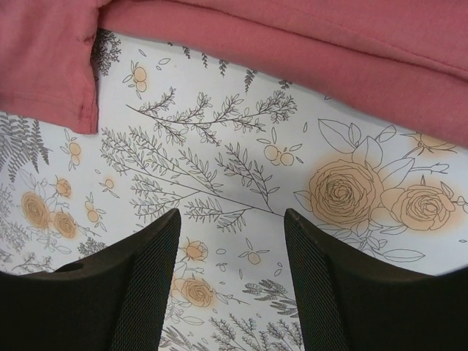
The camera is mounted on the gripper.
For this frame, decide whether the end effector is aligned with the cloth at <382, 56> to within 4 centimeters.
Answer:
No
How far forward until the jaws are level with the cloth at <382, 56>? Roughly is fine.
Answer:
Approximately 5 centimeters
